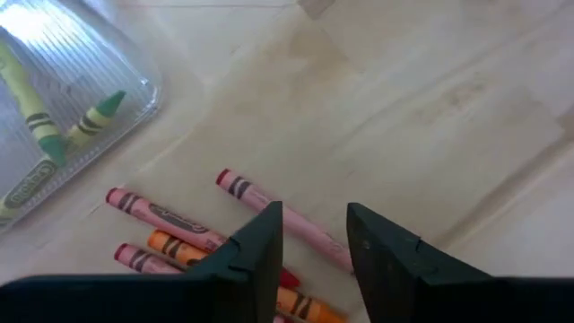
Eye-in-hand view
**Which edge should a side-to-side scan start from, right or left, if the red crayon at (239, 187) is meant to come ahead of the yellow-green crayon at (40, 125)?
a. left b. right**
b

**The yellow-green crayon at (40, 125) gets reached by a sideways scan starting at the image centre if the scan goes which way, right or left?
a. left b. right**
a

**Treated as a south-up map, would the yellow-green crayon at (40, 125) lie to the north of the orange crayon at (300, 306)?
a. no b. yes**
a

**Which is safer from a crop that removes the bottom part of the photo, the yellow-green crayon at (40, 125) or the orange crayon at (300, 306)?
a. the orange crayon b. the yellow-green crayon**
b

